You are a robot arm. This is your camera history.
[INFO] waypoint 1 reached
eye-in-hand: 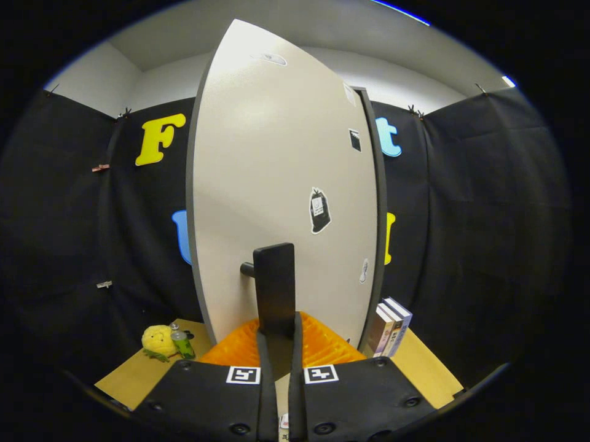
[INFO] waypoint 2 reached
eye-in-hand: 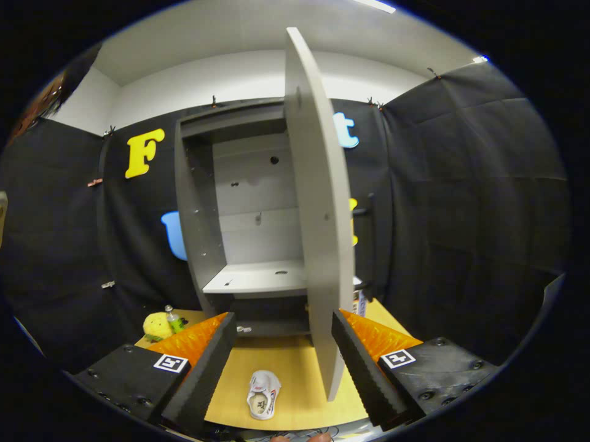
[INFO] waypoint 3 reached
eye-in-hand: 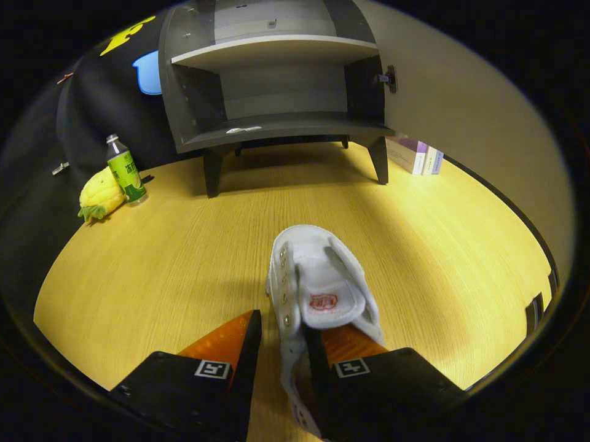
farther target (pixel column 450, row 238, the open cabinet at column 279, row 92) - The open cabinet at column 279, row 92
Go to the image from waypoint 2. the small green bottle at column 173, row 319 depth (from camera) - 56.6 cm
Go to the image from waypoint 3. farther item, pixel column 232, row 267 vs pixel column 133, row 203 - Pixel column 133, row 203
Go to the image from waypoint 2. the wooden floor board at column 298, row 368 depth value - 45.6 cm
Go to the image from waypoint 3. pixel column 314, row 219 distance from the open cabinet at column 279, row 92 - 41.9 cm
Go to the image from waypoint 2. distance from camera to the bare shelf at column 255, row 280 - 59.2 cm
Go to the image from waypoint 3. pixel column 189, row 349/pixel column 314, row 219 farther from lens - Pixel column 314, row 219
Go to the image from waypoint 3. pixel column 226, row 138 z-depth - 25.9 cm
